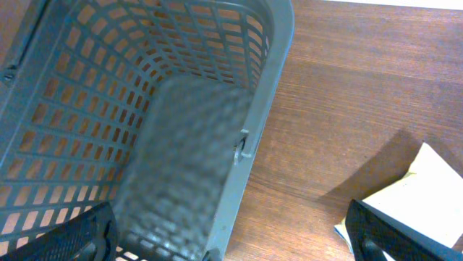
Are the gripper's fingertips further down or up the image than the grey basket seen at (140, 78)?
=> down
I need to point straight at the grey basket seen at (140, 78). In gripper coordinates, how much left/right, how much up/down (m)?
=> 0.178 metres left; 0.037 metres down
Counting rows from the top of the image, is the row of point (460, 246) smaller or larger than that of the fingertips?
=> larger
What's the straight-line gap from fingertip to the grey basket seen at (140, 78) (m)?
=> approximately 0.424 metres
